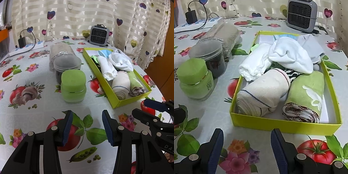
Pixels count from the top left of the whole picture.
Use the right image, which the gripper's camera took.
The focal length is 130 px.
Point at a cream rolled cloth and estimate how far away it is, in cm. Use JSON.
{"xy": [264, 93], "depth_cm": 16.1}
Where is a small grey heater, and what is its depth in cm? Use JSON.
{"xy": [302, 12], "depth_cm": 36.0}
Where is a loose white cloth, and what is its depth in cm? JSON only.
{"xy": [289, 56], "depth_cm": 17.6}
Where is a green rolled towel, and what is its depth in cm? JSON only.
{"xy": [308, 95], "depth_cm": 16.4}
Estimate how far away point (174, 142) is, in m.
0.17
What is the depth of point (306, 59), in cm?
17.6
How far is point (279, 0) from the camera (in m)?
0.45
